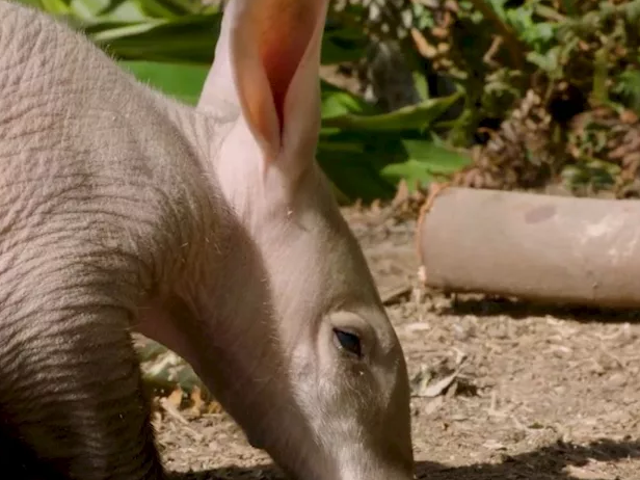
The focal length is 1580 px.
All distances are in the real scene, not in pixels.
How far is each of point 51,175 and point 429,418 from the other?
6.51 feet

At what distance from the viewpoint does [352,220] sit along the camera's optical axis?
7498 millimetres

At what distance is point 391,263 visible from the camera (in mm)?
6553

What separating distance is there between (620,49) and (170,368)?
2999 mm

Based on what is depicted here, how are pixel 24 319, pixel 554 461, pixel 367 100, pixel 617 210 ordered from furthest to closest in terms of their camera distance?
pixel 367 100 → pixel 617 210 → pixel 554 461 → pixel 24 319

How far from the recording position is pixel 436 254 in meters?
5.83

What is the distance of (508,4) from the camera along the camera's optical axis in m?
7.87

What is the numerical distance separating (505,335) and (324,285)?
2.09 metres

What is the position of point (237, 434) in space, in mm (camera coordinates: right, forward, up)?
(-260, 4973, -615)

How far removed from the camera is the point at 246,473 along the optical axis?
181 inches

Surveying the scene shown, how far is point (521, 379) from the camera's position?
211 inches

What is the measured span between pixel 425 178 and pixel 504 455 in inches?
128

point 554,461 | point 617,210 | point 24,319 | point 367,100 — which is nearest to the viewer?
point 24,319

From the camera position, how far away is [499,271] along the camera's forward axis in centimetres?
575

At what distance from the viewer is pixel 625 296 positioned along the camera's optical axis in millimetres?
5594

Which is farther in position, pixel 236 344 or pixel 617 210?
pixel 617 210

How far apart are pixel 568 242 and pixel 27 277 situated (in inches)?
107

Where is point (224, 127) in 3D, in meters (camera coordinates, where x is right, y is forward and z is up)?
(-0.23, 3.89, 0.28)

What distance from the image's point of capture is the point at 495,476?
4378 mm

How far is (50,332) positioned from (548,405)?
7.29 feet

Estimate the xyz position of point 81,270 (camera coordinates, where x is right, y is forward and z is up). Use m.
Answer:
(-0.51, 3.37, -0.07)

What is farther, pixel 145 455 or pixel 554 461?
pixel 554 461
